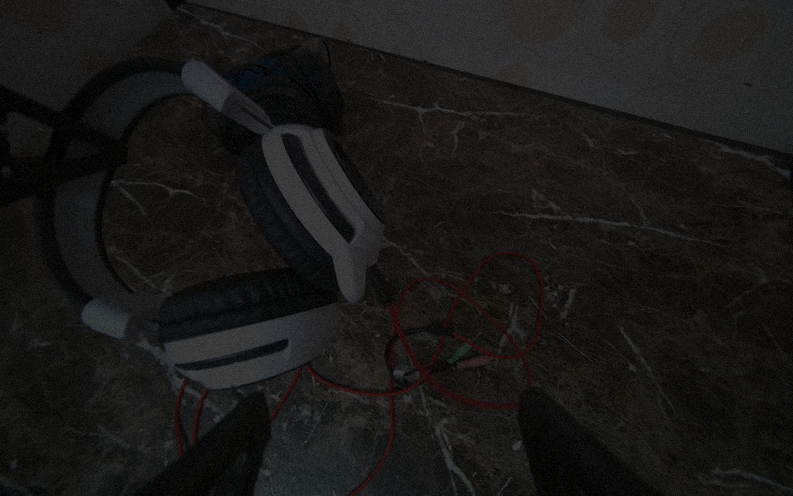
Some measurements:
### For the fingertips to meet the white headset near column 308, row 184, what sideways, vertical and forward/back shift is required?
left by 43 mm, up by 49 mm and forward by 78 mm

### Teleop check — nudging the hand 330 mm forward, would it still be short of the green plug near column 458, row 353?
no

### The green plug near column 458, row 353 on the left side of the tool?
no

